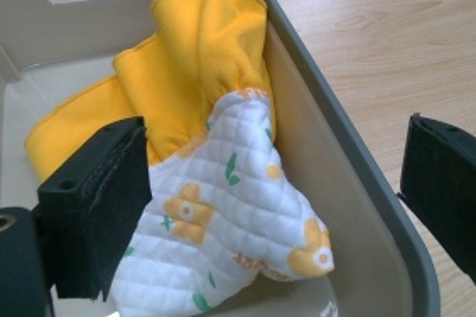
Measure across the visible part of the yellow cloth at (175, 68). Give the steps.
True span ≈ 16.4 cm
Edge pixels: (27, 153), (266, 16)
Span in pixels = √((266 - 27)² + (153 - 16)²) = 275 px
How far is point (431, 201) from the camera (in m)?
0.09
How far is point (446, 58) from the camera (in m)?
0.34
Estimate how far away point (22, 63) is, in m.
0.27
